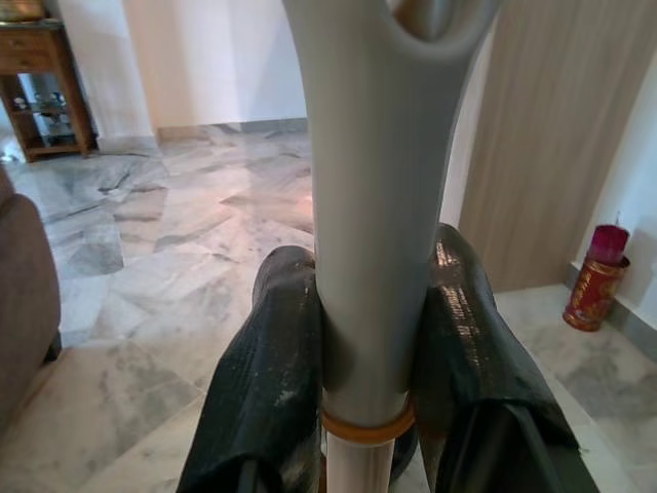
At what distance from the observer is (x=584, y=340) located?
1136 millimetres

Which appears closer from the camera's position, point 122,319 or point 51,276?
point 51,276

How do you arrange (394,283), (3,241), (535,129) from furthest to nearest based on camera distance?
1. (535,129)
2. (3,241)
3. (394,283)

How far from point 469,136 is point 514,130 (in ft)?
0.355

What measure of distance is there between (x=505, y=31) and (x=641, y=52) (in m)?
0.364

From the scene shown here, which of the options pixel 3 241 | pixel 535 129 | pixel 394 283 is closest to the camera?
pixel 394 283

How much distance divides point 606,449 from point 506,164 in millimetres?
676

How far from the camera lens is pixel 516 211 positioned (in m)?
1.152

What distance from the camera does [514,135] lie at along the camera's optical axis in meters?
1.021

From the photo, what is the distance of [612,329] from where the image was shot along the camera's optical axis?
1.170 meters

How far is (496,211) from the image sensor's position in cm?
113.6

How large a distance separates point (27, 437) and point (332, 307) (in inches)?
44.36

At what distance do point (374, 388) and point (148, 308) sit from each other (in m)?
1.290

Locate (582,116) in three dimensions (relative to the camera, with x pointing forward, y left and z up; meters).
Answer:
(1.035, -0.622, 0.321)

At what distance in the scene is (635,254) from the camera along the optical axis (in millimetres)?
1096

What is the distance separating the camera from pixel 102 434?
0.897m

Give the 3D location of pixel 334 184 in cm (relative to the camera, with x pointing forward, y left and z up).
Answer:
(6.1, 0.0, 0.9)

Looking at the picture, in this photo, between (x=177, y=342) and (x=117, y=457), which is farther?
(x=177, y=342)

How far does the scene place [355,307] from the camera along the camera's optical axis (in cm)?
7.0

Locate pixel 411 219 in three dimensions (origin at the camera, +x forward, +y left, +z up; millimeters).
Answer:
(63, -12, 4)

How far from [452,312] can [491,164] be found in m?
1.075

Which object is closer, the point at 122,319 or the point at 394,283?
the point at 394,283

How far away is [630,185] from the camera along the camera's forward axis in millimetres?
1095
